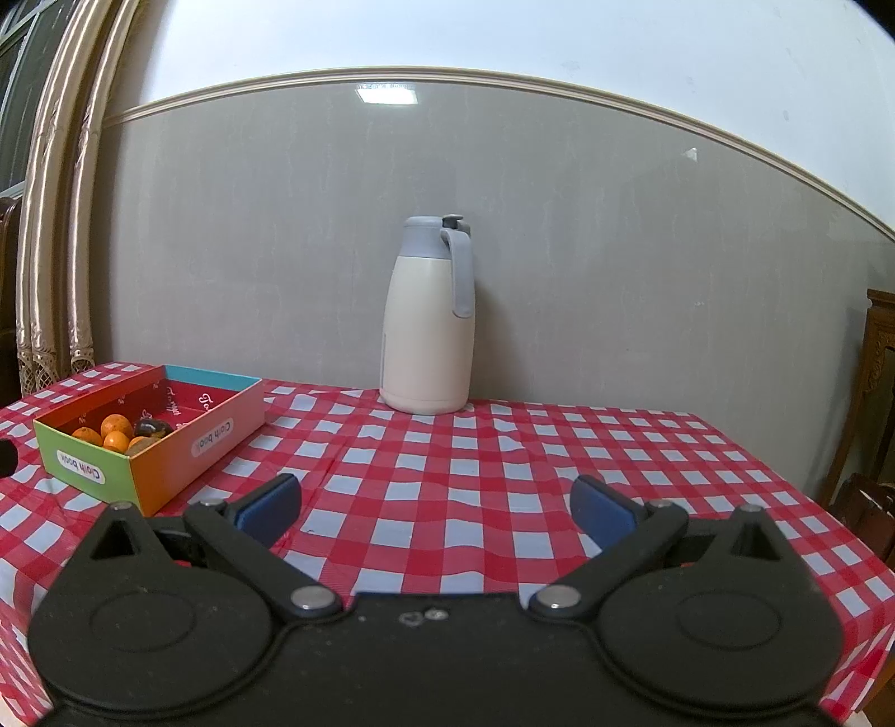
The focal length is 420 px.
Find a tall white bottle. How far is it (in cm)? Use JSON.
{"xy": [430, 306], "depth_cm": 52.6}
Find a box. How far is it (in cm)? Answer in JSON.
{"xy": [141, 478], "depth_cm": 26.0}
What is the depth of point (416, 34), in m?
0.558
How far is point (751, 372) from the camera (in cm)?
66.7
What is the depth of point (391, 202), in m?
0.629
